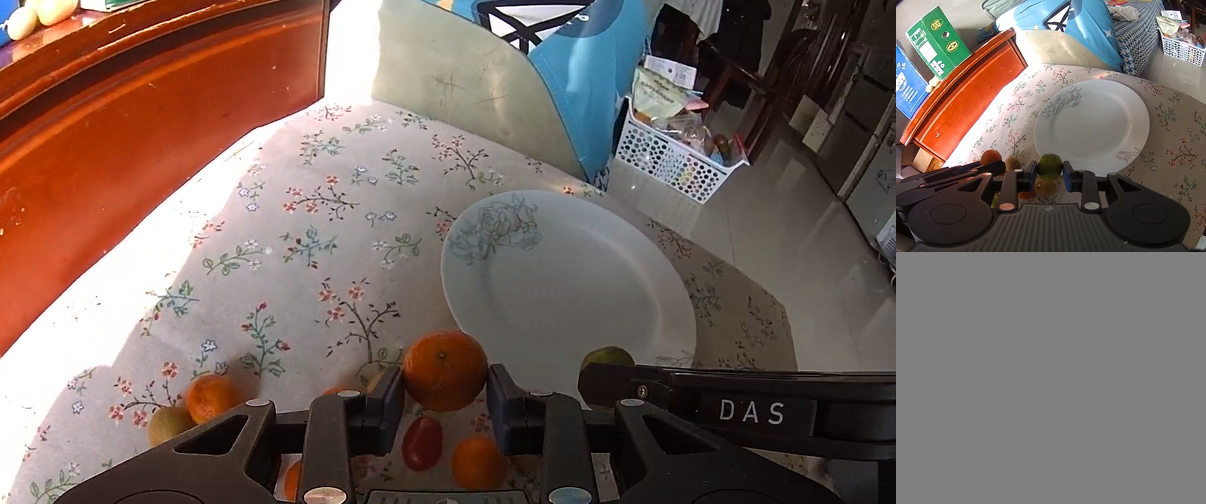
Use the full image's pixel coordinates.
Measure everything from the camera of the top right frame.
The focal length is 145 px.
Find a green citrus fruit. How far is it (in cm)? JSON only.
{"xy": [1050, 169], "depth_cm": 13.5}
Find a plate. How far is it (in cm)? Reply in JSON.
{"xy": [1091, 125], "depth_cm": 24.2}
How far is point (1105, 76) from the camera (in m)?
0.291
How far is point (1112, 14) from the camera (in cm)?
35.2
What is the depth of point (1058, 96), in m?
0.301
